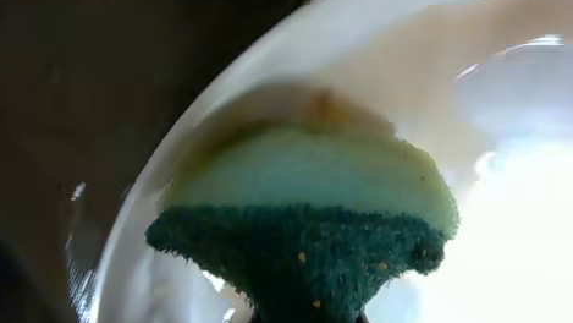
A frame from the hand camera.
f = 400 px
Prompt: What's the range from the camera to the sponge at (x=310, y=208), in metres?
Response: 0.069 metres

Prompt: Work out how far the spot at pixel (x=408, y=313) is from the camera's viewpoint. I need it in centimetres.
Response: 10.6 centimetres

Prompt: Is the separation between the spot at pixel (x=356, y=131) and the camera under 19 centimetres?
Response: yes

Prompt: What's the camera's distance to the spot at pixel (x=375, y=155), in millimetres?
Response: 79 millimetres

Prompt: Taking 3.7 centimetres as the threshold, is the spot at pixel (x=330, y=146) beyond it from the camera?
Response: yes

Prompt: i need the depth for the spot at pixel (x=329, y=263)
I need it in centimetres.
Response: 6.9 centimetres

